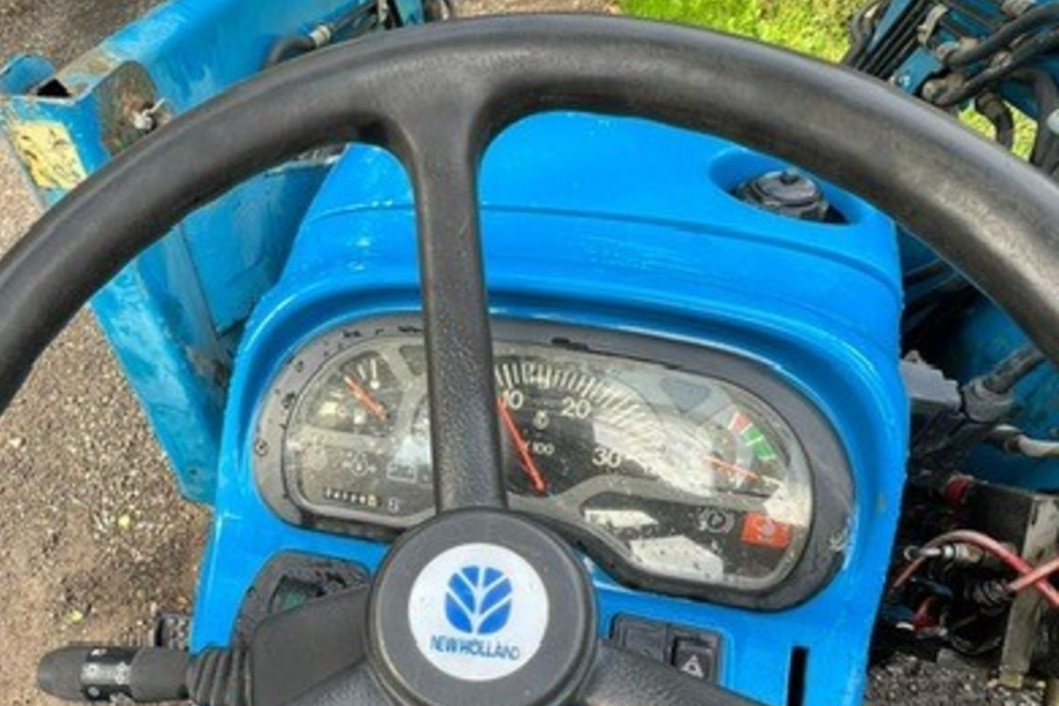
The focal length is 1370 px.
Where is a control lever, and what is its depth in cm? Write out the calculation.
Pixel: (214, 668)
Edge pixels: (41, 689), (360, 640)
Size in the image = √((360 − 41)² + (689 − 640)²) = 323 px
Actual size ≈ 14.7 cm
Distance from the camera = focal length × actual size / size in the image = 1370 × 14.7 / 323 = 62.3 cm
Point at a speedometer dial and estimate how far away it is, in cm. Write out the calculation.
Pixel: (561, 451)
Edge pixels: (265, 409), (811, 487)
Size in the image = √((811 − 265)² + (487 − 409)²) = 552 px
Actual size ≈ 28.5 cm
Distance from the camera = focal length × actual size / size in the image = 1370 × 28.5 / 552 = 70.7 cm
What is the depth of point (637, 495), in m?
0.71
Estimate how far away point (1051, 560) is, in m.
0.77
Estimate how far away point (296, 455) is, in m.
0.74
